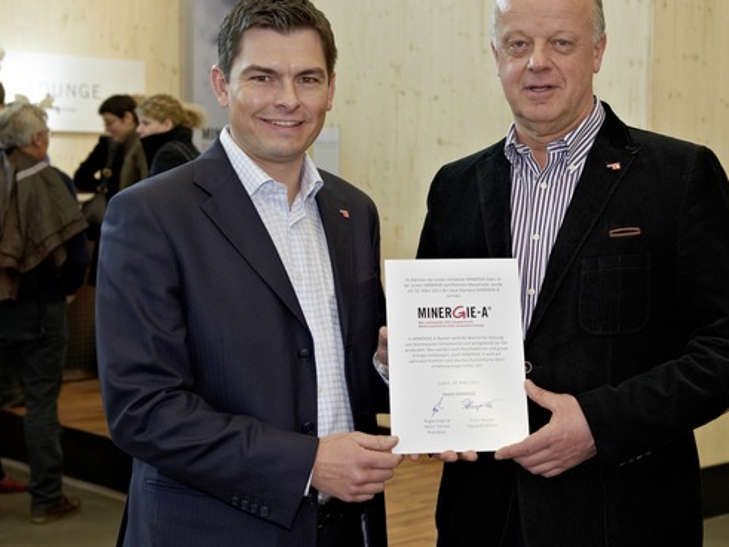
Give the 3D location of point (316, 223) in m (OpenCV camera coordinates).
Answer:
(-0.09, -0.10, 2.21)

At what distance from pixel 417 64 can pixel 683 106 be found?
1.60 m

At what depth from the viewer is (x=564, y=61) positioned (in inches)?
87.0

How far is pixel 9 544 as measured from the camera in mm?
5122

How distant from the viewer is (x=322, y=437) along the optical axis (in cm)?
201

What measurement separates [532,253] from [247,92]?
64cm

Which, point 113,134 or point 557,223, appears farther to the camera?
point 113,134

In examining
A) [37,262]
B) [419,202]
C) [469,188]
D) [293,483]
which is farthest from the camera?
[419,202]

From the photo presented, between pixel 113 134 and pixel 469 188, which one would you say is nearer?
pixel 469 188

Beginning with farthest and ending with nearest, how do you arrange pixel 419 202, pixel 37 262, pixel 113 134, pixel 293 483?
pixel 113 134 → pixel 419 202 → pixel 37 262 → pixel 293 483

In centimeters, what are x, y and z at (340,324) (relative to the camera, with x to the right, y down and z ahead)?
(-5, 10, 213)

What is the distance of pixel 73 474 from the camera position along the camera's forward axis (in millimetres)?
6341

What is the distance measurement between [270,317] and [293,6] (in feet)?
1.89

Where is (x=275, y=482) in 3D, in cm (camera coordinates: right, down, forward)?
(-15, 36, 193)

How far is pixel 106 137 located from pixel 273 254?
623 centimetres

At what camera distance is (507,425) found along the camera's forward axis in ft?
6.73

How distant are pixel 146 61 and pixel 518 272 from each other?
899 cm

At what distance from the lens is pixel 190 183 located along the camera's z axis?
2073mm

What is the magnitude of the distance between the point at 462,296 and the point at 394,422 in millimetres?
270

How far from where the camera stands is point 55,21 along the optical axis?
10.1 meters

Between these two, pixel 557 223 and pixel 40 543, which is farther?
pixel 40 543

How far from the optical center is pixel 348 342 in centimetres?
213

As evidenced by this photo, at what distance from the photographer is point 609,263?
83.5 inches
